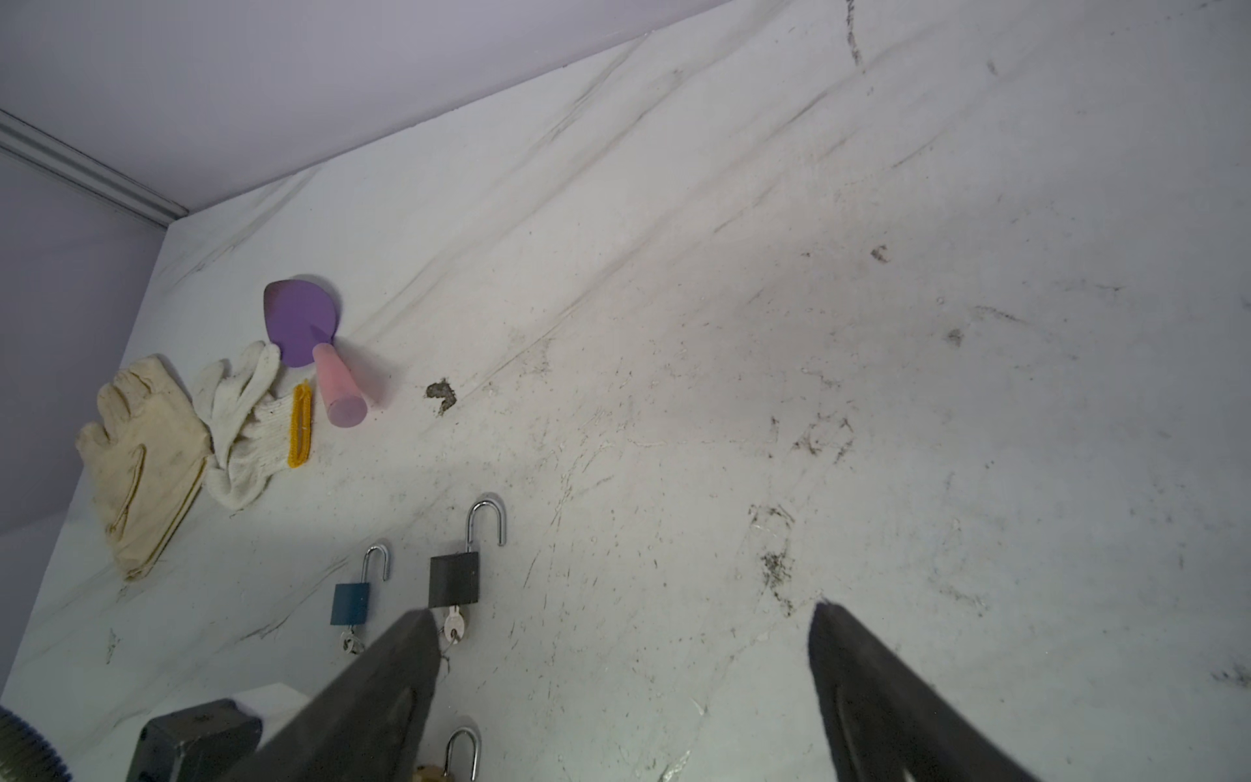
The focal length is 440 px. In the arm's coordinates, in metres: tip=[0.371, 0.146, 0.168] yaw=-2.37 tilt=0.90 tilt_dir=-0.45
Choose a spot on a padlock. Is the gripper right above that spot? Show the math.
Padlock: at (349, 609)
Spot straight below the gripper: (728, 585)
Error right in the image ~ -0.252 m
Error up in the image ~ -0.018 m
Image right, in the arm's axes = (cos(yaw), sin(yaw)) = (cos(-2.37), sin(-2.37)) = (-0.717, -0.697)
Image up, in the arm's axes = (-sin(yaw), cos(yaw)) = (0.697, -0.717)
Move = error right * image right + error up * image up = -0.252 * (-0.717, -0.697) + (-0.018) * (0.697, -0.717) = (0.168, 0.189) m
Goal = tip + move = (0.371, 0.146) + (0.168, 0.189) = (0.539, 0.335) m
Distance to move = sqrt(0.168**2 + 0.189**2) = 0.253 m
Lined up (within 0.02 m)? 0.253 >= 0.02, so no
